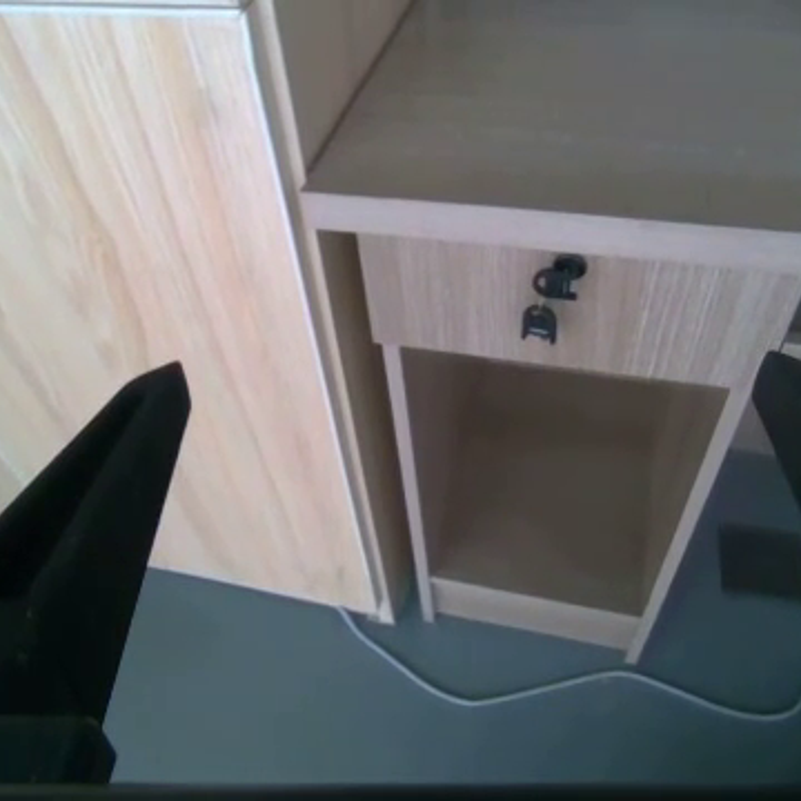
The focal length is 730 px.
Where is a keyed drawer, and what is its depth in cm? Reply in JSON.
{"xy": [664, 321], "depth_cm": 47.7}
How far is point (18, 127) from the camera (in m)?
0.464
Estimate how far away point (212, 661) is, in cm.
93.3
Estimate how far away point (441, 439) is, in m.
0.794
